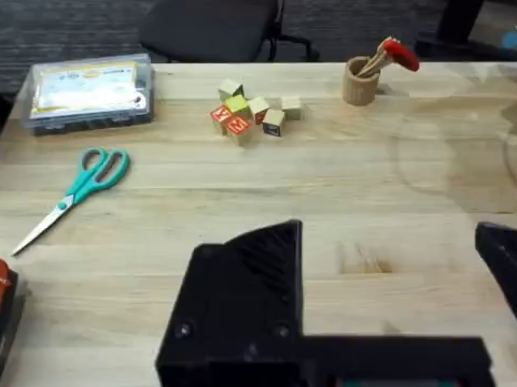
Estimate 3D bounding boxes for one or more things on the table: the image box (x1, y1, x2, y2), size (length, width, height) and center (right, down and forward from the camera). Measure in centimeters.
small wooden cup: [343, 56, 380, 106]; [5.8, 4.8, 5.8]; [16.7, -18.5, 65.4] cm

